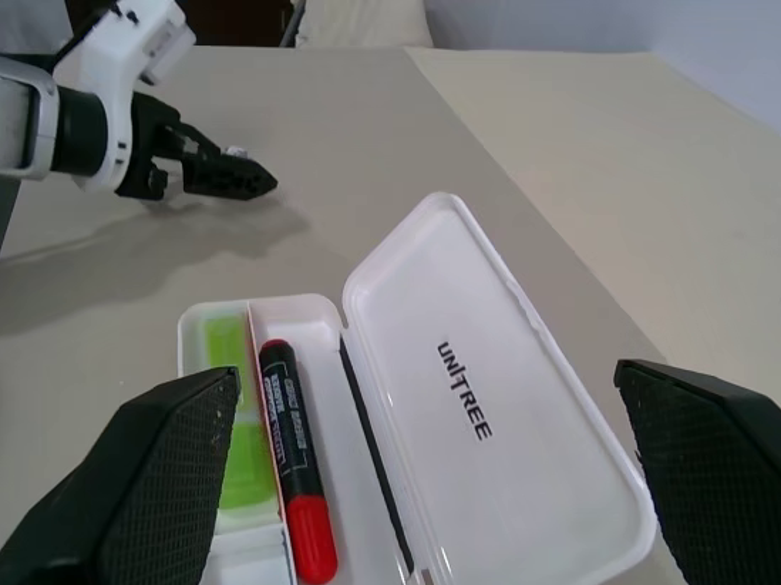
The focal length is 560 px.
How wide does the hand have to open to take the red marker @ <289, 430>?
1.6 centimeters
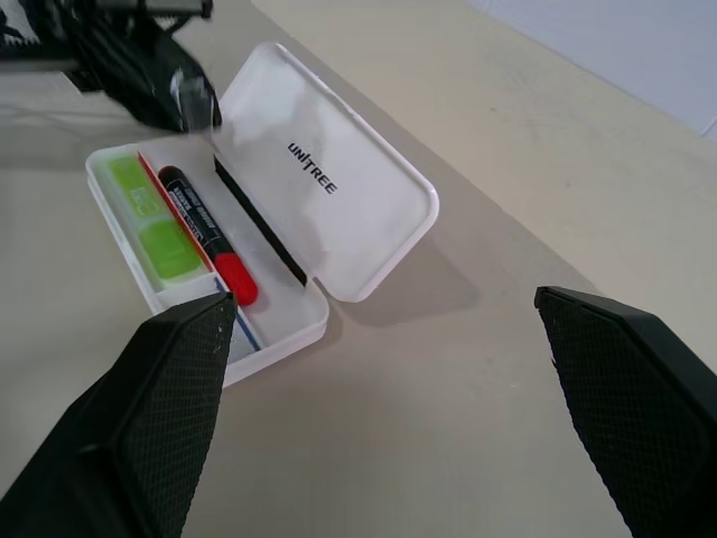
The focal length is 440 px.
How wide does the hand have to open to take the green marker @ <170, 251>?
2.6 centimeters
